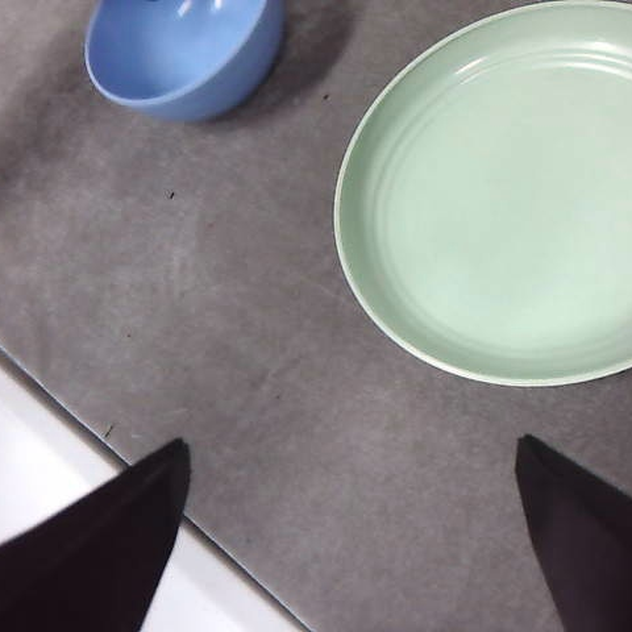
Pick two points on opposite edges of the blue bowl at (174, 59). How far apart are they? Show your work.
Actual size ≈ 12.1 cm
Edges: (86, 60), (271, 60)
Size in pixels = 271 − 86 = 185 px
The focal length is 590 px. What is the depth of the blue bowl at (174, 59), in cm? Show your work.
Distance = focal length × actual size / size in pixels = 590 × 12.1 / 185 = 38.6 cm
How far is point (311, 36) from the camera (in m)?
0.396
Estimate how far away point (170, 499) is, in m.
0.110
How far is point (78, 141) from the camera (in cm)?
45.2
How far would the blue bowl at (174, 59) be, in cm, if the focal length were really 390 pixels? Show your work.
Distance = focal length × actual size / size in pixels = 390 × 12.1 / 185 = 25.5 cm
